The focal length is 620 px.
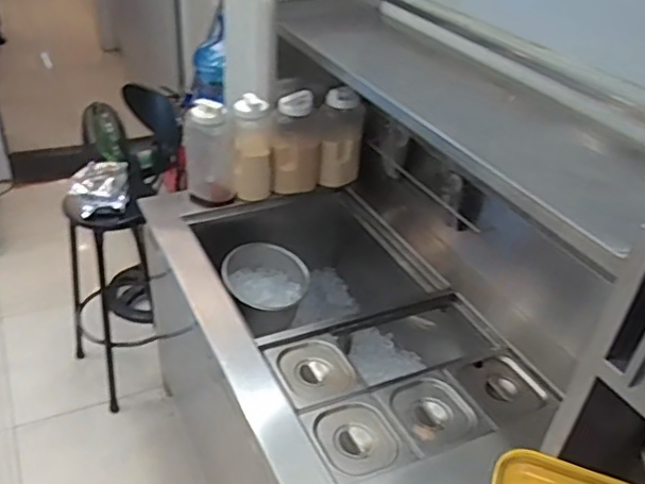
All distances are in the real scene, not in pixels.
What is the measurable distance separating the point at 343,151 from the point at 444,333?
57.3 centimetres

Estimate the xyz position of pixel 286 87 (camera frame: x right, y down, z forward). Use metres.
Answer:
(-0.105, -0.420, 1.725)

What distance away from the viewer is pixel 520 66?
134.4 cm

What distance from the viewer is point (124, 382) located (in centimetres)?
218.8

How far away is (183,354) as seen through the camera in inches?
82.68

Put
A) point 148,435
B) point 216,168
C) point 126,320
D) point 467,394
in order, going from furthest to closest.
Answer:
1. point 126,320
2. point 148,435
3. point 216,168
4. point 467,394

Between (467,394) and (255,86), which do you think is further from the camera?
(255,86)

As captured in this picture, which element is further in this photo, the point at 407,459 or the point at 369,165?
the point at 369,165

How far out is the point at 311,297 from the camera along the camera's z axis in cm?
194.8

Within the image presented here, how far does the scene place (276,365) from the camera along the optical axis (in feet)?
4.088

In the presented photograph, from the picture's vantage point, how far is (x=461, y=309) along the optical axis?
1466 mm

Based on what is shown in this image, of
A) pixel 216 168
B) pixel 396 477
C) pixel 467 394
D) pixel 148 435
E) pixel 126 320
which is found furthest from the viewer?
pixel 126 320

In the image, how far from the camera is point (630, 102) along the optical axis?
3.717ft

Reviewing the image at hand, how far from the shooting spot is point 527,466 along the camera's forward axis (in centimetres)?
98.7

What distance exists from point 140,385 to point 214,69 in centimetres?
121.7

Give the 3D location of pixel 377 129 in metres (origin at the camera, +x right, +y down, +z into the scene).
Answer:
(0.142, -0.301, 1.713)

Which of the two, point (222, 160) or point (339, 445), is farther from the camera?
point (222, 160)

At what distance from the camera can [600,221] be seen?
869 millimetres

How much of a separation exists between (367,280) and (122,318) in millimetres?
1078

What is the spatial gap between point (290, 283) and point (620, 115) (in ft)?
2.996

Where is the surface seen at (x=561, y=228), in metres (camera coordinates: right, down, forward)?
(0.327, -0.018, 0.900)

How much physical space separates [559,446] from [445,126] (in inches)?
21.44

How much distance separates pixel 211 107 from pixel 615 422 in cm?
112.0
